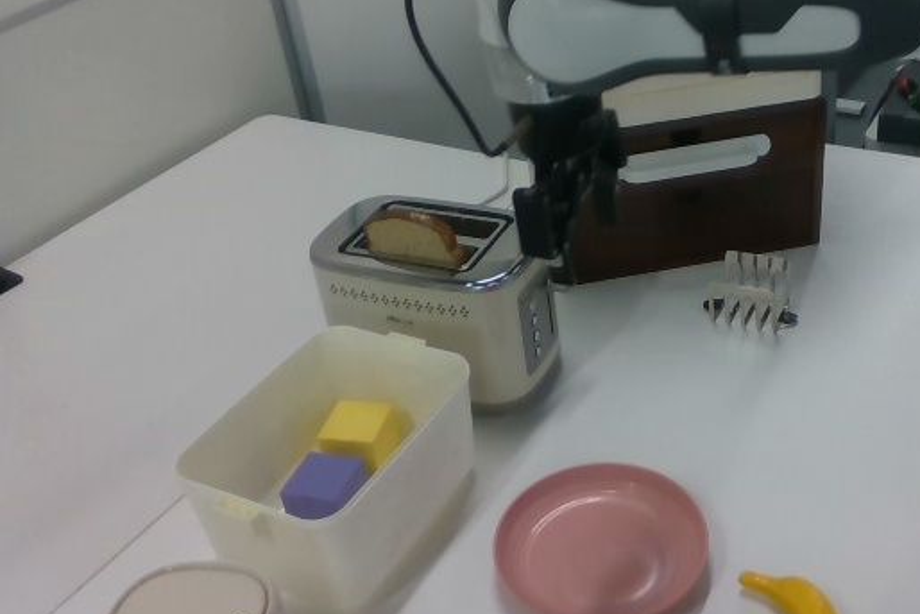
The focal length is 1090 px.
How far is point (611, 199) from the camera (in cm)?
95.7
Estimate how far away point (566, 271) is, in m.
0.903
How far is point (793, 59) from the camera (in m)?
0.630
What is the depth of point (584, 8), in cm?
64.3
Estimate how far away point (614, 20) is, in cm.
64.3
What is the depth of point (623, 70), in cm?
66.8
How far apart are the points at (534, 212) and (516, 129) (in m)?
0.067
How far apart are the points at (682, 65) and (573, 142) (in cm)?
20.2
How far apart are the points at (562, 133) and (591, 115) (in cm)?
2.7
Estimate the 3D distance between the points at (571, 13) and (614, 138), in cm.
29.6
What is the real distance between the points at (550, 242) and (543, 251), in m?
0.009
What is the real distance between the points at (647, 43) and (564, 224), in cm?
25.7
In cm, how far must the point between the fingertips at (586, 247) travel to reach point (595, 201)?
4.7
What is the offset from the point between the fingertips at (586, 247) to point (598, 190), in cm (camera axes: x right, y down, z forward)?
1.1, -5.0, 1.0
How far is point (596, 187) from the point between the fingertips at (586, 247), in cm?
5.5
